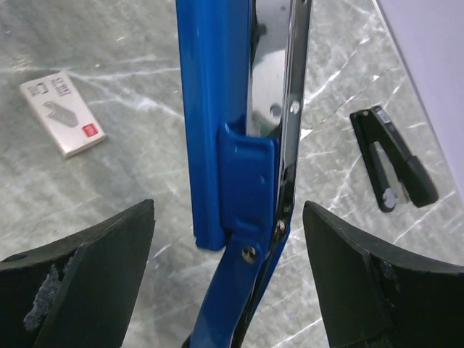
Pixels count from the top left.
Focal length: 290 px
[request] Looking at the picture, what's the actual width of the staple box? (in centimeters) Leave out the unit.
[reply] 3.2
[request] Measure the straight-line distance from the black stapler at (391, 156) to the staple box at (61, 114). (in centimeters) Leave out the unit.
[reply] 37.1
